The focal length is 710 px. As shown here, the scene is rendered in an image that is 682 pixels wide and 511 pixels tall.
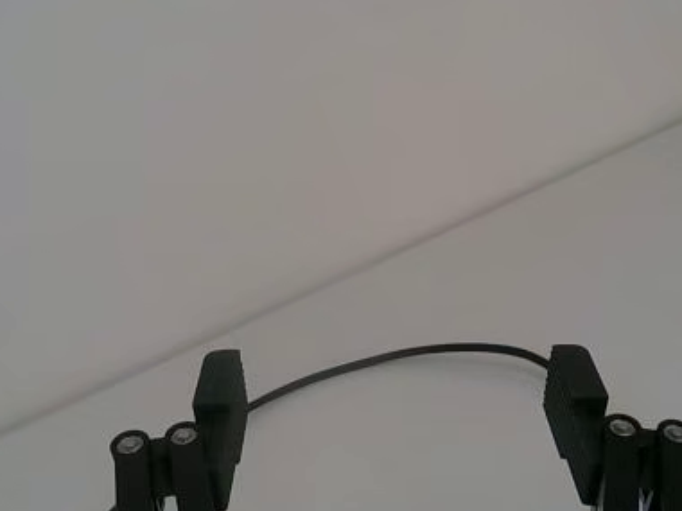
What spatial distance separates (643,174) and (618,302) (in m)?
0.20

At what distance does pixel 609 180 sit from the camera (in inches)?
22.07

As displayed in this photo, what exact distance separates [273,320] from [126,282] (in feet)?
0.32

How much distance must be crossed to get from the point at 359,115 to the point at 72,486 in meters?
0.29

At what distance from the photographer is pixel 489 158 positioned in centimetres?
55.8

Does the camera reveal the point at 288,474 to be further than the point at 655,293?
No

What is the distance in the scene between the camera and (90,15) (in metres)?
0.38

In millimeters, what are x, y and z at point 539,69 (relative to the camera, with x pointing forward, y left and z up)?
(550, -154, 144)

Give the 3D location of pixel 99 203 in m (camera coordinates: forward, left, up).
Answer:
(0.425, 0.142, 0.030)

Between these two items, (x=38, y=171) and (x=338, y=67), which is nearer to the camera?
(x=38, y=171)

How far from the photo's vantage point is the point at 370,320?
0.44 meters

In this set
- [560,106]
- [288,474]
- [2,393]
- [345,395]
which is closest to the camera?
[288,474]

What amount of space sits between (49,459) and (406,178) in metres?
0.30

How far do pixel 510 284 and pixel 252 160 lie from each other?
0.601 feet

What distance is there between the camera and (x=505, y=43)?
0.52 metres

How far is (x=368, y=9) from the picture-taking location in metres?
0.46

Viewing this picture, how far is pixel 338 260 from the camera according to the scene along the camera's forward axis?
51.9 centimetres

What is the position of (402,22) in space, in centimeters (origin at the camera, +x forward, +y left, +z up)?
(47.6, -4.1, 15.3)

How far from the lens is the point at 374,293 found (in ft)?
1.54

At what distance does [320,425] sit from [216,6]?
24.2 centimetres

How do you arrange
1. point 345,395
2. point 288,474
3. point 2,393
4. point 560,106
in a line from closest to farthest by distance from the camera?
1. point 288,474
2. point 345,395
3. point 2,393
4. point 560,106

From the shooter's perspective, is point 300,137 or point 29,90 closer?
point 29,90

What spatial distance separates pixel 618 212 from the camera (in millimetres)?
511
